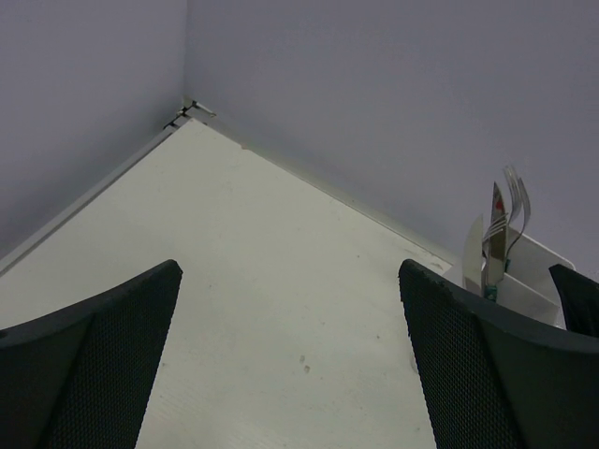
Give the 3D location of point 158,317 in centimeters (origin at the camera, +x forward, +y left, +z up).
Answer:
(13.2, 5.3, -3.3)

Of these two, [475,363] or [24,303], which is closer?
[475,363]

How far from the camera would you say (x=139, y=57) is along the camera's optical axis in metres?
0.444

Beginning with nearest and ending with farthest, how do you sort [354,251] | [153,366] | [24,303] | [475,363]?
[475,363], [153,366], [24,303], [354,251]

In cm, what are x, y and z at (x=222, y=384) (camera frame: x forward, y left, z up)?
(35.1, 8.0, -15.2)

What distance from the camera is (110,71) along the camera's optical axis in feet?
1.349

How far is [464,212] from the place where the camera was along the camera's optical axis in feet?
1.698

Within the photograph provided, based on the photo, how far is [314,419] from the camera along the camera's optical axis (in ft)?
1.173

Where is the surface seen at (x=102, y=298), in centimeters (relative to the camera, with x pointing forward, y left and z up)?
(10.6, 6.0, -2.1)

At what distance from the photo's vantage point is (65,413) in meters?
0.083

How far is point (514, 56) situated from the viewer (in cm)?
37.2

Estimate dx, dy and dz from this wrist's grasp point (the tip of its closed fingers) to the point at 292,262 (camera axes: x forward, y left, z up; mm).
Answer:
(306, 8, -19)

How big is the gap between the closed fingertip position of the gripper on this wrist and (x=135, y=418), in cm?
6.8

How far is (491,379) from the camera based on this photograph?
75 millimetres

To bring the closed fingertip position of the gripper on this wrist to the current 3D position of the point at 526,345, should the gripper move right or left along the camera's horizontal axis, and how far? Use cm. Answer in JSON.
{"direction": "right", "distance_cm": 4.7}

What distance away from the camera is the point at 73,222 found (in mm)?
398

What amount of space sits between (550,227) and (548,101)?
0.177 metres

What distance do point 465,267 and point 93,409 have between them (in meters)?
0.332

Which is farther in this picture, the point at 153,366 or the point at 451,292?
the point at 153,366

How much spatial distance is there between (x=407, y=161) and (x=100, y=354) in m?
0.467

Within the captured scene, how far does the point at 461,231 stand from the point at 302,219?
9.44 inches

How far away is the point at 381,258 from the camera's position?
19.70 inches

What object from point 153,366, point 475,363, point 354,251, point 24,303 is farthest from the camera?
point 354,251

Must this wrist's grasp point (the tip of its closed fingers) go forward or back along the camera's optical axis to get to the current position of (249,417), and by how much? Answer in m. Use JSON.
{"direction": "forward", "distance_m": 0.193}

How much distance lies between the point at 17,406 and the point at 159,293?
0.211ft

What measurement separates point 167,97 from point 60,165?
19.2cm

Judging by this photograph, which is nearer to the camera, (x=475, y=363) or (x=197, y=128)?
(x=475, y=363)
